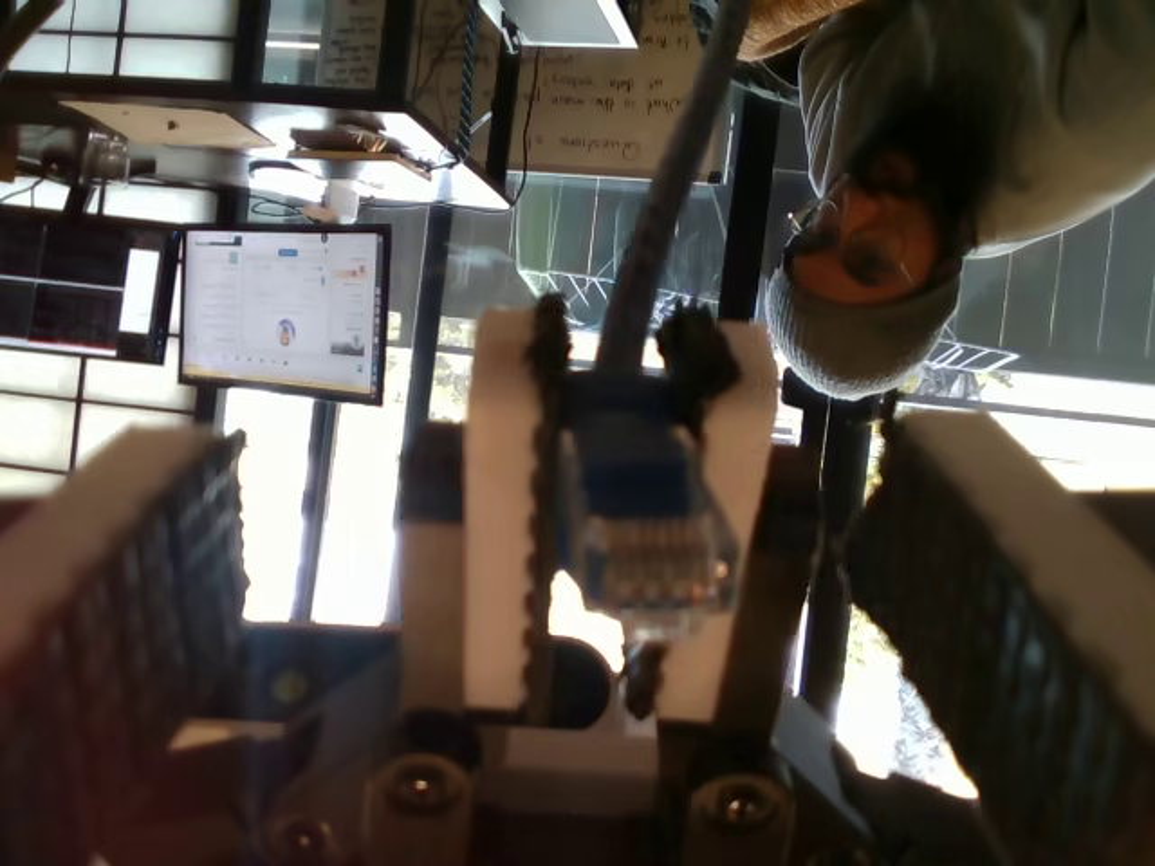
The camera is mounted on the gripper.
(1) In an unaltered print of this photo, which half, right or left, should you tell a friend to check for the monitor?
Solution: Left
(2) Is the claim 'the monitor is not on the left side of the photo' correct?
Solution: No
